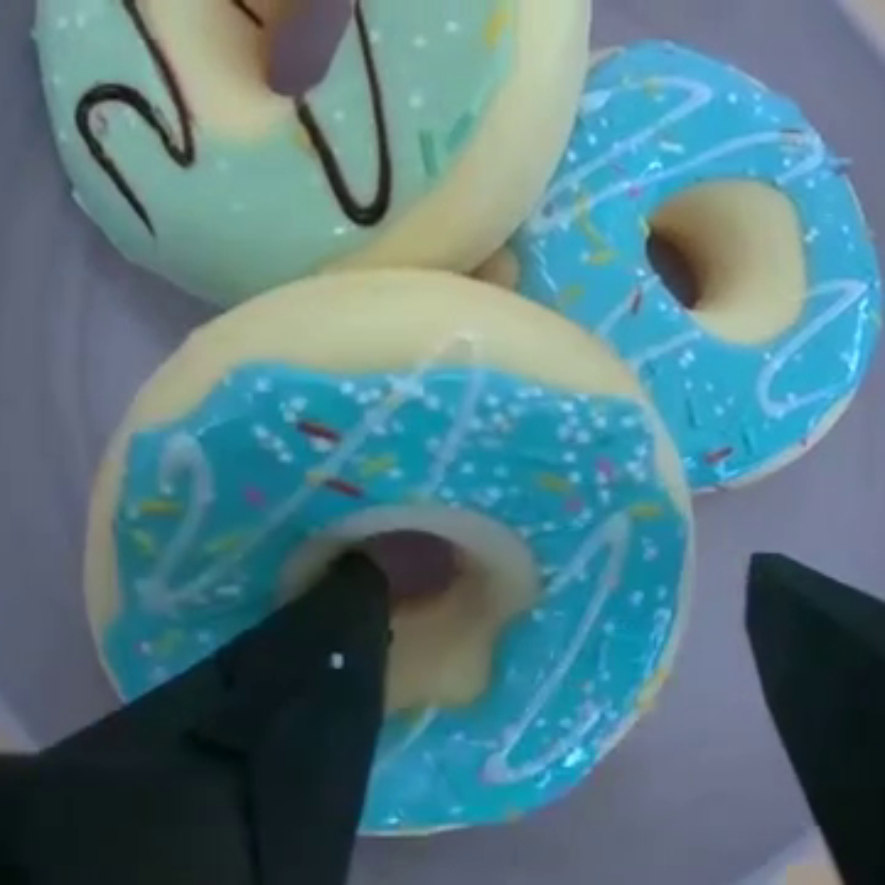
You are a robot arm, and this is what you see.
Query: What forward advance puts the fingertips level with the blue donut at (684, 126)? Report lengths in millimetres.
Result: 51
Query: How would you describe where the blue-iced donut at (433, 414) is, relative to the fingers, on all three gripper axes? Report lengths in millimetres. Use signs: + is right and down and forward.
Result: -17, -28, -10
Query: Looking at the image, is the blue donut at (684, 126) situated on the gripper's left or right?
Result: right
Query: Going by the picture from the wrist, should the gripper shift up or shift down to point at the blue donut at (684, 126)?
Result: up
